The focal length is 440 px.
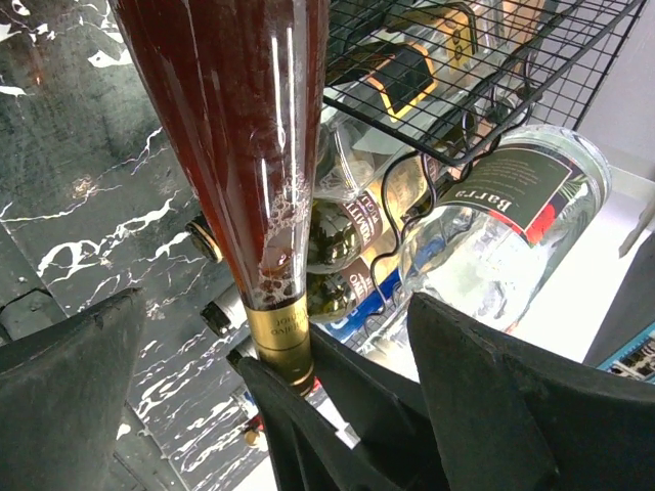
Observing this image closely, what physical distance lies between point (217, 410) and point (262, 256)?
43.1cm

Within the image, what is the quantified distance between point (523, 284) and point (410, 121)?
127mm

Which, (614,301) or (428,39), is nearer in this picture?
(428,39)

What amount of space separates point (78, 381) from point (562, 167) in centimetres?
31.8

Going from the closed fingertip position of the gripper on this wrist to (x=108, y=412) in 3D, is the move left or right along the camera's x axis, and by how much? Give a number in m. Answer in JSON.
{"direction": "left", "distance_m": 0.042}

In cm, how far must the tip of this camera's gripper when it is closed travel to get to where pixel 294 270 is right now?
3.0

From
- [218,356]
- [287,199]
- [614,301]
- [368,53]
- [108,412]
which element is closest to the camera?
[108,412]

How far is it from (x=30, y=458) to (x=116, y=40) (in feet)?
0.619

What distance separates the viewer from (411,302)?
5.98 inches

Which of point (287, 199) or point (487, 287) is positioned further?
point (487, 287)

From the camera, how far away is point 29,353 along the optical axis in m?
0.085

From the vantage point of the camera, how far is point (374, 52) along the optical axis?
0.272 m

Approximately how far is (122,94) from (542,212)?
259mm

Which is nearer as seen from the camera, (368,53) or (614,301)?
(368,53)

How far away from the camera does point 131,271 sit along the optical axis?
11.40 inches

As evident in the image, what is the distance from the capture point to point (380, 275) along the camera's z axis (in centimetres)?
42.5

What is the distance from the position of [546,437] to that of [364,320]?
15.26 inches

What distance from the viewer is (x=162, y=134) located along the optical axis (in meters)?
0.248

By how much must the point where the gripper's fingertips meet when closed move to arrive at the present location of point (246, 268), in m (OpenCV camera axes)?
(-0.013, -0.010, 0.021)

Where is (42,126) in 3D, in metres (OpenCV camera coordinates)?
(-0.133, -0.056, 0.194)

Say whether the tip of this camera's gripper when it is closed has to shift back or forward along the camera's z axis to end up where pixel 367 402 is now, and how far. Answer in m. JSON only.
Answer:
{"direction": "forward", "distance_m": 0.064}

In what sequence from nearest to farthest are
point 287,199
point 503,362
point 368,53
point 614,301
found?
point 503,362 → point 287,199 → point 368,53 → point 614,301

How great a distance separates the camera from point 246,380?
0.693 feet

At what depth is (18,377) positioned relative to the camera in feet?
0.243

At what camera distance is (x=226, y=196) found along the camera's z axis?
0.462 ft

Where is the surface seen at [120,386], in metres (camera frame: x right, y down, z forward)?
(-0.061, 0.041, 0.124)

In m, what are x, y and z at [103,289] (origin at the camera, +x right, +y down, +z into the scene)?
(-0.149, 0.030, 0.280)
